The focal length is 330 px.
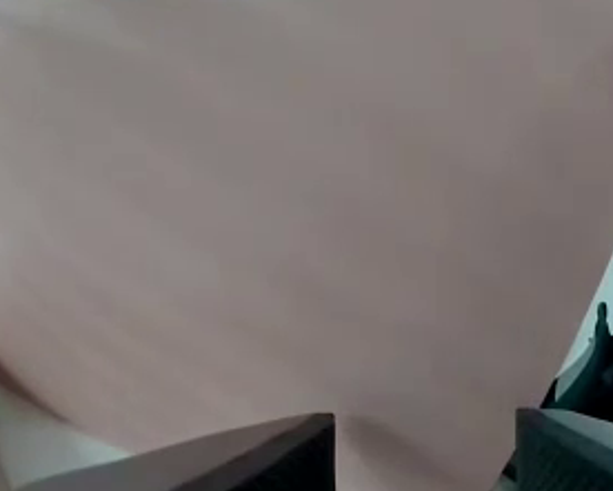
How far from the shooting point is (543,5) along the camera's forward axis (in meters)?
0.066

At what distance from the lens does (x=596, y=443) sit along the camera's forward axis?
0.123ft

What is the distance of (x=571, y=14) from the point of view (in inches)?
2.50

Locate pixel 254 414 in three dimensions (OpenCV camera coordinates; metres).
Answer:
(-0.022, 0.061, 0.121)

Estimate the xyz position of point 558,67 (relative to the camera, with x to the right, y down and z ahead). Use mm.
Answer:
(67, -52, 69)

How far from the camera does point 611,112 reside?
0.067 m

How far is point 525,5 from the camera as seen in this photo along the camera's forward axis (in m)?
0.068

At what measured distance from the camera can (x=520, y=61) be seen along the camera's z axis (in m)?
0.073

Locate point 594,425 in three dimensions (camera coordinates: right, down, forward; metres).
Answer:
(0.052, 0.037, 0.044)

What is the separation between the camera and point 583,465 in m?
0.036

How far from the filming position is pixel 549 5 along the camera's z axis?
0.065 m

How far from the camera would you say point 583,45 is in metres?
0.065
